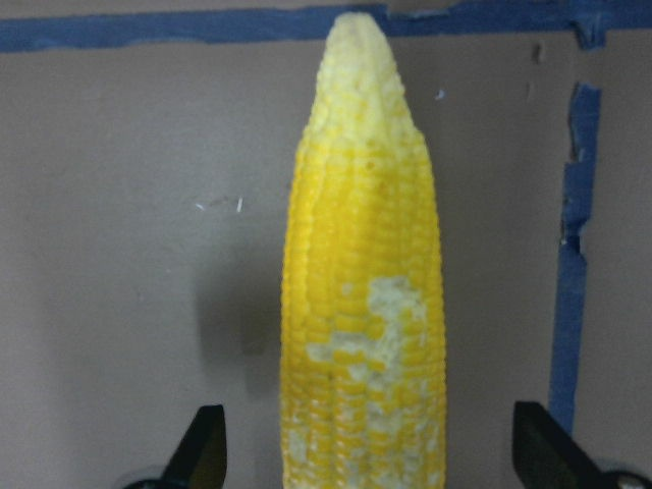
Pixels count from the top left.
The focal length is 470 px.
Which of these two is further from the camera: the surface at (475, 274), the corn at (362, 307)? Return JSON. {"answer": "surface at (475, 274)"}
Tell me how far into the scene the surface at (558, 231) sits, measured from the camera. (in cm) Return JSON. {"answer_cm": 15.8}
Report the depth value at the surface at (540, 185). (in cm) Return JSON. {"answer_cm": 15.5}
